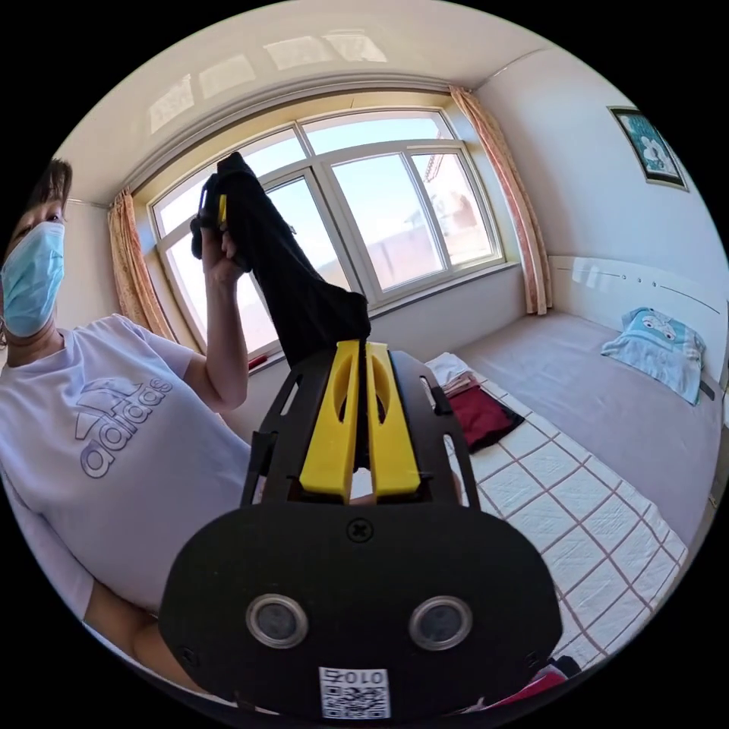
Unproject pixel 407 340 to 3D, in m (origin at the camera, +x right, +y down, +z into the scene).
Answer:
(0.287, -0.218, 1.424)

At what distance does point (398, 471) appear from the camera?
64 mm

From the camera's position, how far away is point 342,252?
131.0 centimetres

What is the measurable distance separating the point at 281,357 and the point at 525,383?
4.675 ft

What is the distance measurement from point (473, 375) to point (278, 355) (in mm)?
1191

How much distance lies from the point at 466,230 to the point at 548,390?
4.701 feet

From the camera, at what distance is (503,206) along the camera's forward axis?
1.22 m

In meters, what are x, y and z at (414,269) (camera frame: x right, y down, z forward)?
(0.371, -0.781, 1.482)

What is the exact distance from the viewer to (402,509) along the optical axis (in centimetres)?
4.9

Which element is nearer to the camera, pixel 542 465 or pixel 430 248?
pixel 542 465

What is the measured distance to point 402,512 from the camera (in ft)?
0.16

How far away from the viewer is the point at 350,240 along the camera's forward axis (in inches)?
50.49

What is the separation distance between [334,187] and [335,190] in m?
0.03

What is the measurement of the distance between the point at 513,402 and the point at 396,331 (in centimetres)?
83.2

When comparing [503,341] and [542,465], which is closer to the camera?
[542,465]

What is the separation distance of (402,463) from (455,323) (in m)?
1.56

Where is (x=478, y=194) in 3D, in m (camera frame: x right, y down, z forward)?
(0.975, -1.537, 1.303)

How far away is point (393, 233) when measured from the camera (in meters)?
1.35

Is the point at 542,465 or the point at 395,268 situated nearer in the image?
the point at 542,465

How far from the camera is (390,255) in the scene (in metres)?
1.41

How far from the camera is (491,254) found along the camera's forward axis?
154.6 cm
